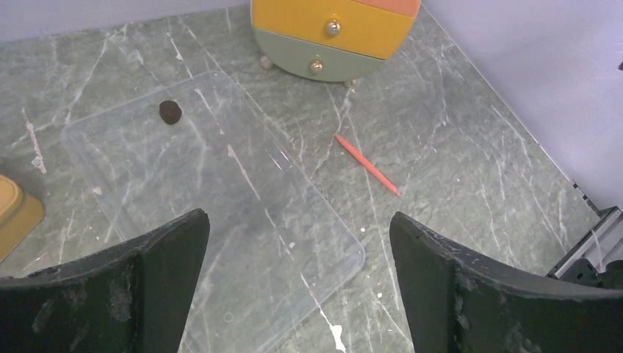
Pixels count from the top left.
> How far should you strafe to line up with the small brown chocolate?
Left 20.0cm.
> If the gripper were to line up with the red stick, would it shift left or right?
Right.
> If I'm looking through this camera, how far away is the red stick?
Approx. 52.3cm.
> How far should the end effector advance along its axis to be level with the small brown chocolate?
Approx. 28.4cm.
